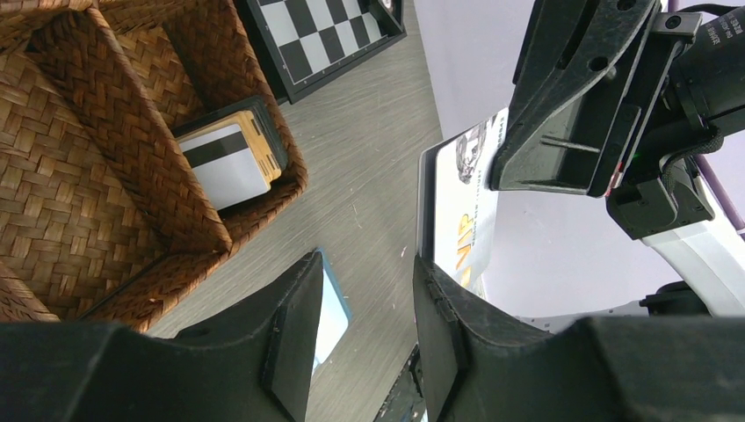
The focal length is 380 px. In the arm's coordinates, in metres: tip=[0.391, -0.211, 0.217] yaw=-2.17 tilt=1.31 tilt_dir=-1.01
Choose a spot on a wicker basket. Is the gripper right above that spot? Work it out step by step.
Wicker basket: at (117, 236)
Where the gripper would land: (120, 273)
Gap right in the picture ≈ -0.005 m
Gap up in the picture ≈ 0.025 m
Picture right, in the arm's axes = (cos(yaw), sin(yaw)) = (cos(-2.17), sin(-2.17)) = (-0.564, -0.826)
Picture up, in the arm's axes = (-sin(yaw), cos(yaw)) = (0.826, -0.564)
Move = gap right × picture right + gap up × picture up = -0.005 × (-0.564, -0.826) + 0.025 × (0.826, -0.564) = (0.023, -0.010) m
Target = tip + move = (0.391, -0.211) + (0.023, -0.010) = (0.414, -0.221) m
Length of the move = √(0.023² + (-0.010)²) = 0.025 m
Lined up (within 0.02 m)? 0.025 ≥ 0.02, so no
